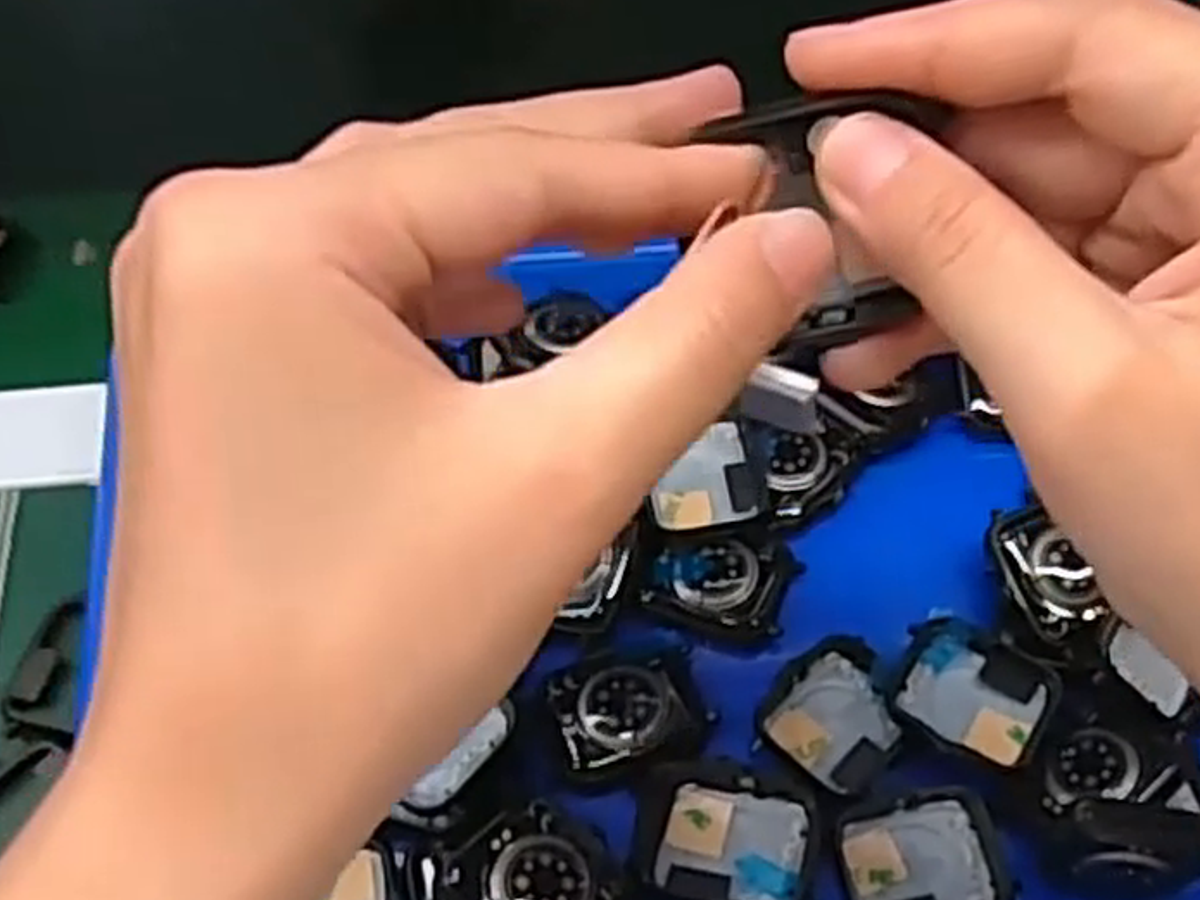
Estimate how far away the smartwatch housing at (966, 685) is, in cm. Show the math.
Edges: (905, 658), (1044, 727)
Actual size ≈ 4.3 cm
Apparent size = √((1044 - 905)² + (727 - 658)²) = 155 px
Focal length ≈ 1270 px
Depth = focal length × actual size / apparent size = 1270 × 4.3 / 155 = 35.2 cm
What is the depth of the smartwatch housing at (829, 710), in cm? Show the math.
Edges: (779, 676), (888, 766)
Actual size ≈ 3.9 cm
Apparent size = √((888 - 779)² + (766 - 676)²) = 141 px
Depth = focal length × actual size / apparent size = 1270 × 3.9 / 141 = 35.1 cm
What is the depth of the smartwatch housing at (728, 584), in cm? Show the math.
Edges: (642, 579), (795, 579)
Actual size ≈ 4.4 cm
Apparent size = 795 - 642 = 153 px
Depth = focal length × actual size / apparent size = 1270 × 4.4 / 153 = 36.5 cm
